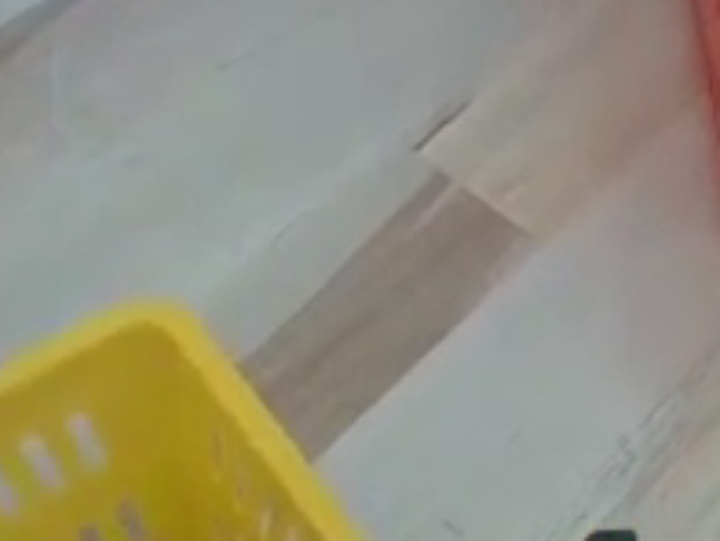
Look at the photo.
A string stretched from the surface at x=469, y=162 to the surface at x=582, y=327 would measure 5 cm.
The surface at x=42, y=133 and the surface at x=528, y=440 sit about 13 cm from each other.
Out of the surface at x=469, y=162 and the surface at x=718, y=480, the one further from the camera is the surface at x=469, y=162.
The front-to-back separation from the surface at x=528, y=440 back to the surface at x=42, y=133 is 5 cm.
Measured in 3D, the distance from the surface at x=425, y=436 to the surface at x=129, y=224 is 8 cm.
Along the camera's viewing axis, the surface at x=425, y=436 is 24 cm out.
The distance between the lens and the surface at x=582, y=327 is 25 cm.
